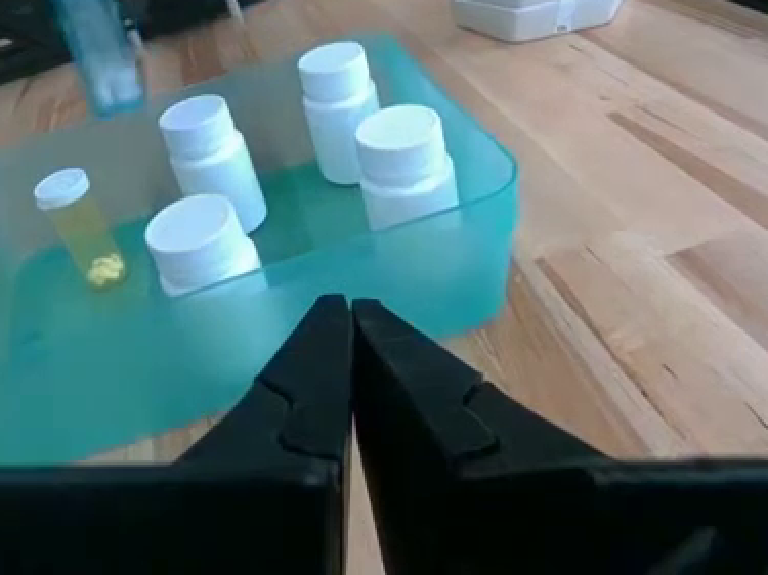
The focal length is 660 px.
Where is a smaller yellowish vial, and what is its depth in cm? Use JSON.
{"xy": [74, 228], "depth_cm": 34.3}
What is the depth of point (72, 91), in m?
0.64
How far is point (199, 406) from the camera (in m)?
0.28
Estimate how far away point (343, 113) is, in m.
0.37
